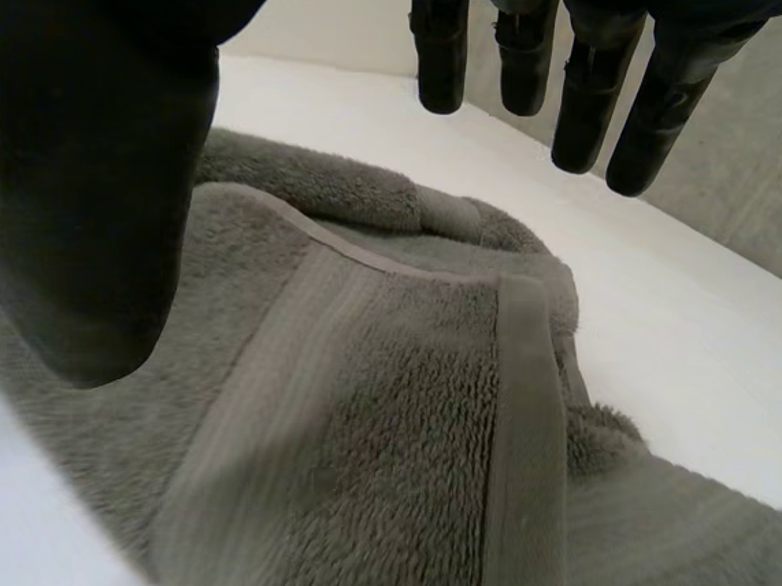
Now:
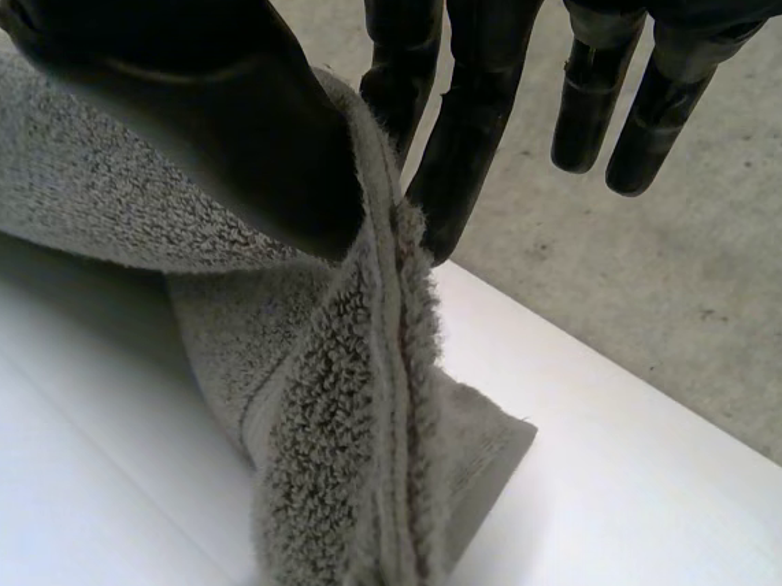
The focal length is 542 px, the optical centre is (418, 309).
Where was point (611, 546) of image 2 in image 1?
out of view
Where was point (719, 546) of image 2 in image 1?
out of view
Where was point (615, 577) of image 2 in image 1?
out of view
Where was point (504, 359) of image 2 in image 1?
out of view
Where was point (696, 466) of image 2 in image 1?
out of view
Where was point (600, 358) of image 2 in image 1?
out of view
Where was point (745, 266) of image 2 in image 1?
out of view
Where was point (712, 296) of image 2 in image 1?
out of view
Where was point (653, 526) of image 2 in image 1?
out of view
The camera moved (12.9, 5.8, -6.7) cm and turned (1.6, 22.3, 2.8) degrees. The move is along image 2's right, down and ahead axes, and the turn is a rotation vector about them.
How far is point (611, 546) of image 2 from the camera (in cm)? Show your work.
In image 1: out of view, so can't triangulate
Estimated depth ~ 35.7 cm
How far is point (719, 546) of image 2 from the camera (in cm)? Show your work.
In image 1: out of view, so can't triangulate
Estimated depth ~ 40.9 cm
